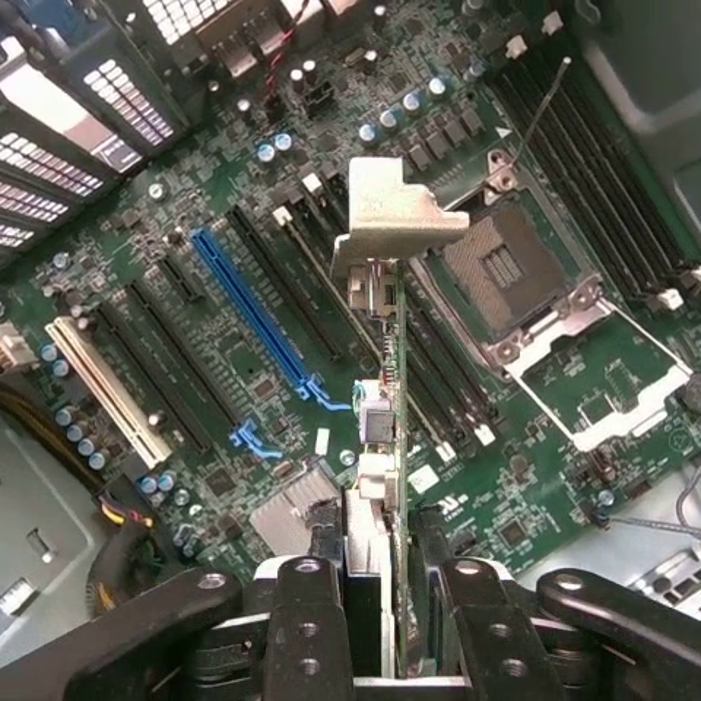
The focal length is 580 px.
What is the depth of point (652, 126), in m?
0.276
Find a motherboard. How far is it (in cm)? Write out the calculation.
Position in the image: (187, 320)
Endpoints: (145, 499), (628, 138)
Size in the image = sqrt((628 - 145)**2 + (499 - 138)**2) = 603 px
True size ~ 30.6 cm
Depth = focal length * true size / size in the image = 580 * 30.6 / 603 = 29.4 cm
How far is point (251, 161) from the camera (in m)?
0.283
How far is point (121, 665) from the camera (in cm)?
8.4
